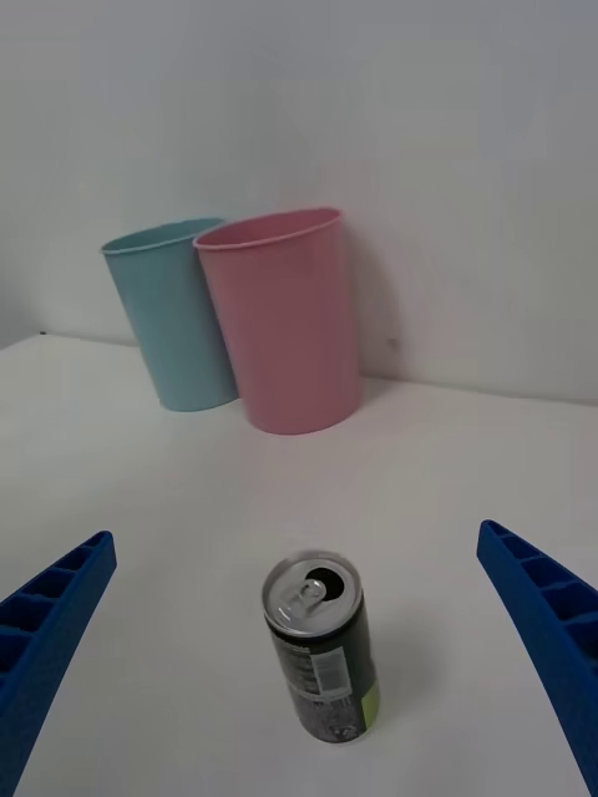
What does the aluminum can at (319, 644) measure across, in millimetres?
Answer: roughly 48mm
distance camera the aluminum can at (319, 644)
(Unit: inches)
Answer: roughly 9.1in
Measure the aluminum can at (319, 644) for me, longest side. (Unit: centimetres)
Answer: roughly 11.0cm
